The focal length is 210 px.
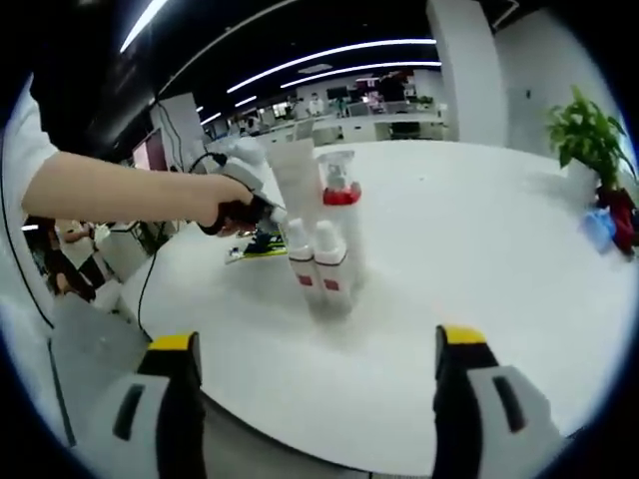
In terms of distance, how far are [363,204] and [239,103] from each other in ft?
18.194

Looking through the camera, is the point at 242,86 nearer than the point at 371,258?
No

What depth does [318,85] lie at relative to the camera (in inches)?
167.66

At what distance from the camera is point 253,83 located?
412.2cm

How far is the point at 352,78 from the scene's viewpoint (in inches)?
156.78

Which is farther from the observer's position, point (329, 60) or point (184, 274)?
point (329, 60)

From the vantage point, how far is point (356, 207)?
0.209m

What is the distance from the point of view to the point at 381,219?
385 millimetres

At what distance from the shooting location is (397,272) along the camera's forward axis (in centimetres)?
26.8

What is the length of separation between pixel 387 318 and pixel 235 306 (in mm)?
212

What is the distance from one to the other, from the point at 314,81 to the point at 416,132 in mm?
3239

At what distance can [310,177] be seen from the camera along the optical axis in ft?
0.708

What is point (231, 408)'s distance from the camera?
153 mm

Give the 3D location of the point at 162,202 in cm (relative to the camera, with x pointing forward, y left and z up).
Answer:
(18.7, 17.5, 4.1)

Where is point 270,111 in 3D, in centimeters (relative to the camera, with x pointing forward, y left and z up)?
(462.4, 122.7, 330.9)

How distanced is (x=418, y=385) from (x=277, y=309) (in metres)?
0.196

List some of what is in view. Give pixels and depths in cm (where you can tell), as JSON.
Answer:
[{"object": "clear pump bottle", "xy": [338, 190]}, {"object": "tall white tube", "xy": [293, 185], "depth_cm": 22.5}]

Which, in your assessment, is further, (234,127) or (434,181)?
(234,127)
